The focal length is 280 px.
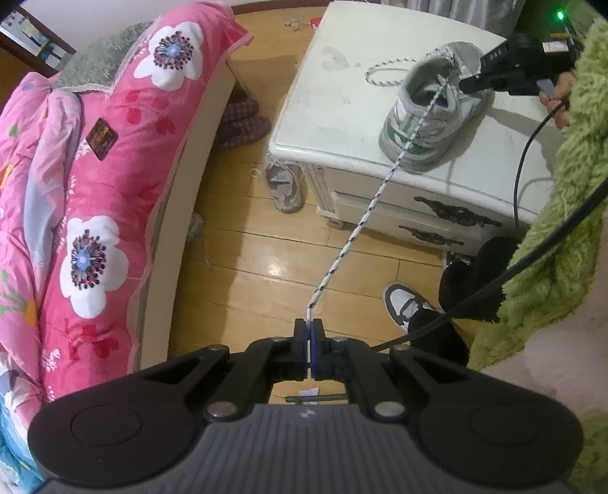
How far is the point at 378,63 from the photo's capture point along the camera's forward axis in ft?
1.215

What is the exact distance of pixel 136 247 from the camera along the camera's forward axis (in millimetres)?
612

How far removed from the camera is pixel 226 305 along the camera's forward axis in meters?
0.983

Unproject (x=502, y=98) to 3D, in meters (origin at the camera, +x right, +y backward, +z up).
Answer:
(0.324, -0.329, 0.265)

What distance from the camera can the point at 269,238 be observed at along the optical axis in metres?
0.983

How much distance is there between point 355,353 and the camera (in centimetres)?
9.9

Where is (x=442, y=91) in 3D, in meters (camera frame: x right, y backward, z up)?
(0.169, -0.280, 0.208)

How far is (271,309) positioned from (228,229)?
0.334m

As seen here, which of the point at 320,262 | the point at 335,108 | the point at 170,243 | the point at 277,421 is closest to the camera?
the point at 277,421

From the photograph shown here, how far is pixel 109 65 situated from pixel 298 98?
0.713 metres

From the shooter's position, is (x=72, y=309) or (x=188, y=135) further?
(x=188, y=135)

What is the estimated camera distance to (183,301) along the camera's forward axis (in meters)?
1.013

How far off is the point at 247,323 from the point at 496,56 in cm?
98.5

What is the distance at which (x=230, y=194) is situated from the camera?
3.370 feet

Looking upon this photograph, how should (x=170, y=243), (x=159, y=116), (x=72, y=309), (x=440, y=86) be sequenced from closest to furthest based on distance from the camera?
(x=440, y=86)
(x=72, y=309)
(x=159, y=116)
(x=170, y=243)

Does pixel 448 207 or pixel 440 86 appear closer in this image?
pixel 440 86

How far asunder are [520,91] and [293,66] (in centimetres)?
108.3

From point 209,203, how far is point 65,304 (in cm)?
66.4

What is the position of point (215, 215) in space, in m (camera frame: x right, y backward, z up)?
(-0.346, -1.028, 0.162)

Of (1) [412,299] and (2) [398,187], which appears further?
(1) [412,299]

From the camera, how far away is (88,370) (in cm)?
49.7

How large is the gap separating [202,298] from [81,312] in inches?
20.64

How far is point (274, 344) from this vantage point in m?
0.111
